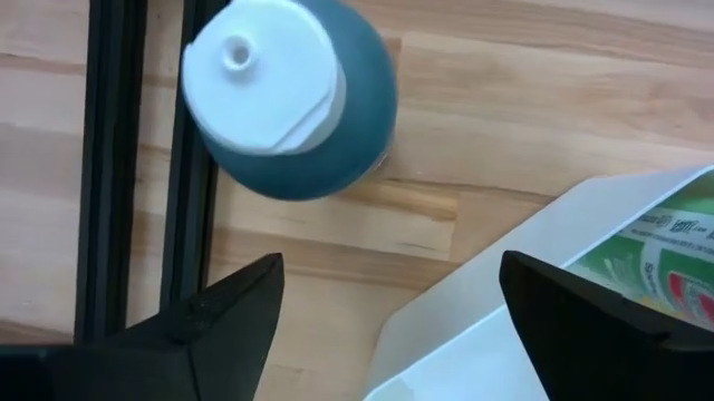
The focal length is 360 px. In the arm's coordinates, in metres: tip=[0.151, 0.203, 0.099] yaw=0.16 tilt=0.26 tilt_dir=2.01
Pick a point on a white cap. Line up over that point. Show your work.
White cap: at (292, 98)
Spot straight below the gripper: (391, 217)
Gap right in the image ≈ -0.018 m
Gap up in the image ≈ 0.041 m
Image right, in the arm's axes = (cos(yaw), sin(yaw)) = (cos(0.16), sin(0.16)) = (0.987, 0.159)
Image up, in the arm's axes = (-sin(yaw), cos(yaw)) = (-0.159, 0.987)
Move = gap right × image right + gap up × image up = -0.018 × (0.987, 0.159) + 0.041 × (-0.159, 0.987) = (-0.024, 0.038) m
New position = tip + move = (0.151, 0.203) + (-0.024, 0.038) = (0.127, 0.241) m
Length of the move = √((-0.024)² + 0.038²) = 0.045 m
Already lined up (within 0.02 m)? 0.045 ≥ 0.02, so no
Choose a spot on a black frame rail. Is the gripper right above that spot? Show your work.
Black frame rail: at (113, 167)
Spot straight below the gripper: (391, 217)
Gap right in the image ≈ -0.165 m
Gap up in the image ≈ 0.032 m
Image right, in the arm's axes = (cos(yaw), sin(yaw)) = (cos(0.16), sin(0.16)) = (0.987, 0.159)
Image up, in the arm's axes = (-sin(yaw), cos(yaw)) = (-0.159, 0.987)
Move = gap right × image right + gap up × image up = -0.165 × (0.987, 0.159) + 0.032 × (-0.159, 0.987) = (-0.168, 0.005) m
New position = tip + move = (0.151, 0.203) + (-0.168, 0.005) = (-0.017, 0.208) m
Length of the move = √((-0.168)² + 0.005²) = 0.168 m
Lined up (within 0.02 m)? 0.168 ≥ 0.02, so no
